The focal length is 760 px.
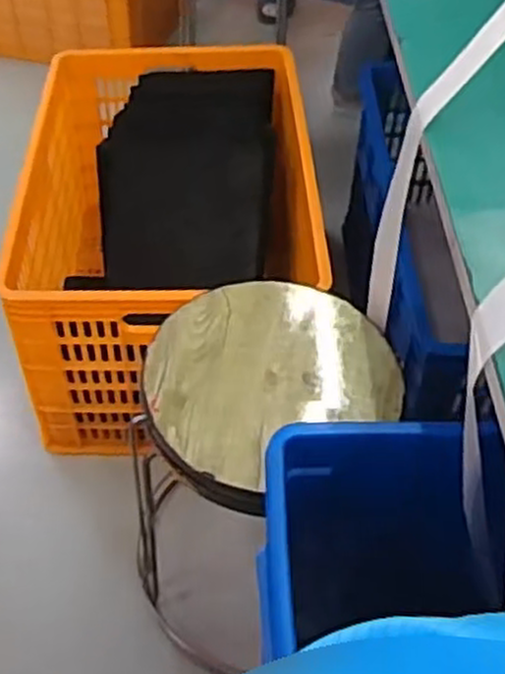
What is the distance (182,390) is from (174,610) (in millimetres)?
508

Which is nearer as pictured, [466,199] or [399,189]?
[466,199]

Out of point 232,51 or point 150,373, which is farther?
point 232,51

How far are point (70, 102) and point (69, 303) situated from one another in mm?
521

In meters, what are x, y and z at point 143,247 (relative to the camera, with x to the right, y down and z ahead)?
(-0.162, -0.134, 1.104)

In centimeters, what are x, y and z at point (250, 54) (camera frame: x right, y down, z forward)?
(-0.4, -52.6, 136.6)

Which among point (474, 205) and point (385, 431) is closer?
point (474, 205)

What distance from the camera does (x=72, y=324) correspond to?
104.9 centimetres

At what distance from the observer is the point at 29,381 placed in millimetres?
1107

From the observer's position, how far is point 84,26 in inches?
75.67

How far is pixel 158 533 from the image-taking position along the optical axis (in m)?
1.218

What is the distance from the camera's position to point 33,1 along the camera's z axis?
6.113ft

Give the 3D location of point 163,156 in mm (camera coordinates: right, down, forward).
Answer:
(-134, -270, 1104)

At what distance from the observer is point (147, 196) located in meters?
1.091

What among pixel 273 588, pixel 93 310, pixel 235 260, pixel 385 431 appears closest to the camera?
pixel 273 588

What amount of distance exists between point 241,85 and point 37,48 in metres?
0.935

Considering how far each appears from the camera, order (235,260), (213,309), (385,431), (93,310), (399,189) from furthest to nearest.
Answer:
(235,260) → (93,310) → (213,309) → (399,189) → (385,431)

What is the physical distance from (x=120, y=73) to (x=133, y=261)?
468 mm

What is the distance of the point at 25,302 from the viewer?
990mm

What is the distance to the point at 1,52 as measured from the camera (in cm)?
194.9

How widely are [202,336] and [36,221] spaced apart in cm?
43.7

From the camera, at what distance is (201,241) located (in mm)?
1154

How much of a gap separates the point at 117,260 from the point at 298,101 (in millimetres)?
420
